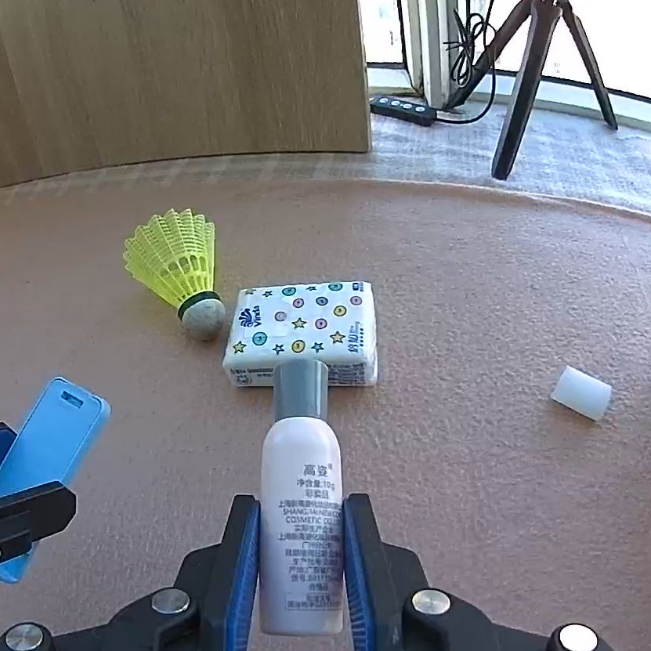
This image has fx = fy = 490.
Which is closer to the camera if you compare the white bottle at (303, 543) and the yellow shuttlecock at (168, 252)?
The white bottle.

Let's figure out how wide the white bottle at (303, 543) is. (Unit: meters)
Approximately 0.019 m.

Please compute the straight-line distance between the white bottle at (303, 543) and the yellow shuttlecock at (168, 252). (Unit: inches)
Approximately 8.7 in.

